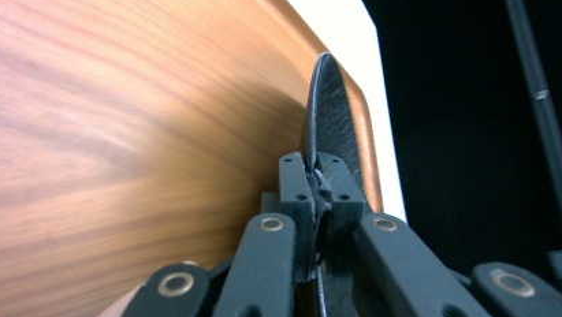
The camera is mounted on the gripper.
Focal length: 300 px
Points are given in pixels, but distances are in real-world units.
Q1. How far from the point at [291, 197] is the point at [55, 265]?
A1. about 6.8 centimeters

Q2. Please determine how far apart the point at [212, 242] and the point at [338, 43] are.
A2. about 30.4 centimeters

Q3. Roughly how far is the point at [375, 257] from the point at [198, 288] in the actual scene?
A3. about 3.6 centimeters

Q4. In terms of distance to the camera, which is greater: the point at [338, 43] or the point at [198, 288]?
A4. the point at [338, 43]

Q5. Depth to the point at [458, 179], please.
A5. about 66.6 centimeters

Q6. What's the camera depth reading for the point at [375, 257]?
A6. about 6.3 centimeters

Q7. Guess how far the point at [55, 265] is from the lens.
A7. about 8.2 centimeters

